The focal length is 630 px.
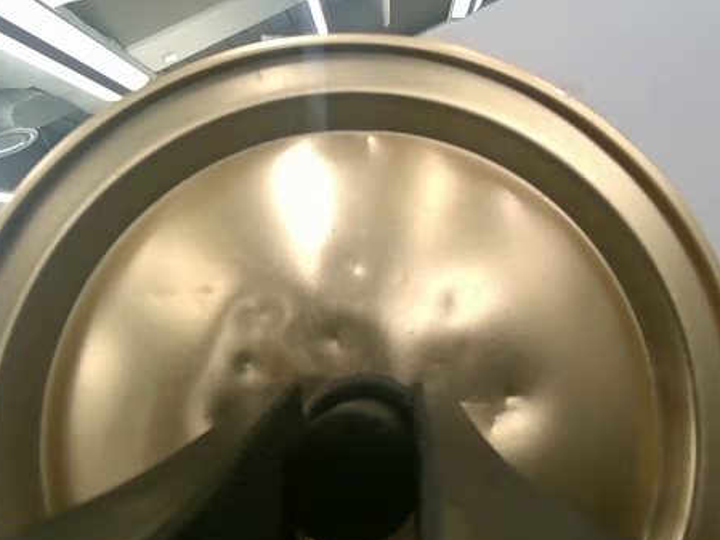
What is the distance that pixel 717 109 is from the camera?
411 mm

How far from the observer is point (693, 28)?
0.419 metres

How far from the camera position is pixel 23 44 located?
168.2 centimetres

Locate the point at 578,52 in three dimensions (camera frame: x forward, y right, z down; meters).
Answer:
(0.426, 0.156, -0.156)

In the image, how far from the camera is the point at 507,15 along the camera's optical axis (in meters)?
0.429

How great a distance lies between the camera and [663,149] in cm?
41.4

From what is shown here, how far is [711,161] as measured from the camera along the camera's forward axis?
0.409 m

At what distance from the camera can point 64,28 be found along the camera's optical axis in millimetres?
1721

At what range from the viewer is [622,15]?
42.5 centimetres

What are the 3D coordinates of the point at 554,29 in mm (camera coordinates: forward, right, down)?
(429, 139, -173)

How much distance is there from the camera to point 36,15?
162.7 cm
